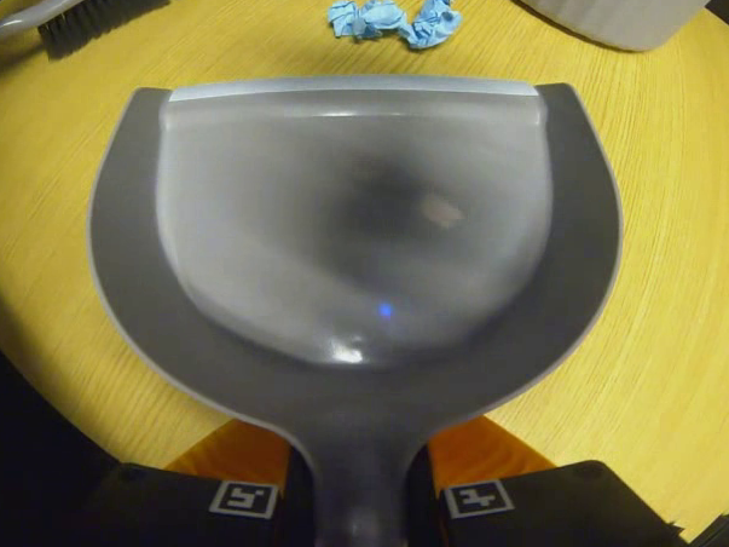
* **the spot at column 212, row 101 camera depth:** 6 in
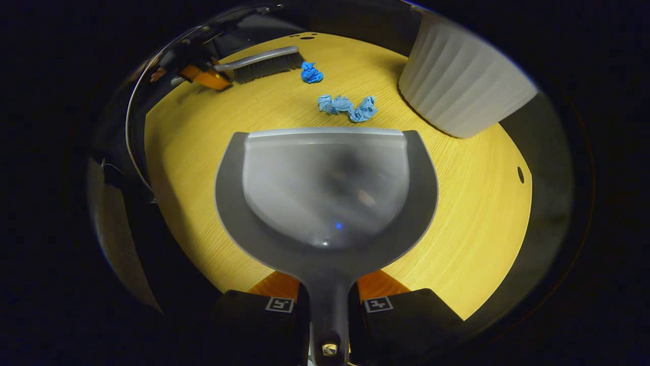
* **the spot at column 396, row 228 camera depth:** 5 in
